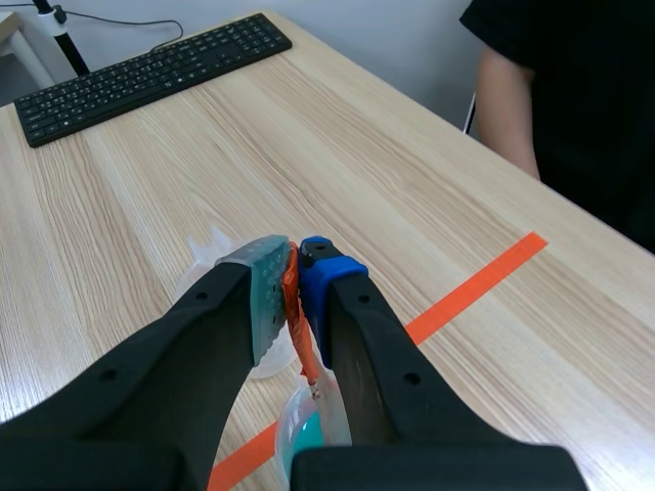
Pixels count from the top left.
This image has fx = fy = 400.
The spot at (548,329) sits 35.0 centimeters from the camera.
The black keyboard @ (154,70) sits 62.9 centimeters from the camera.
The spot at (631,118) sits 47.8 centimeters from the camera.
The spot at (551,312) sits 35.9 centimeters from the camera.
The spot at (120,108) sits 58.4 centimeters from the camera.
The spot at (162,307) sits 39.1 centimeters from the camera.
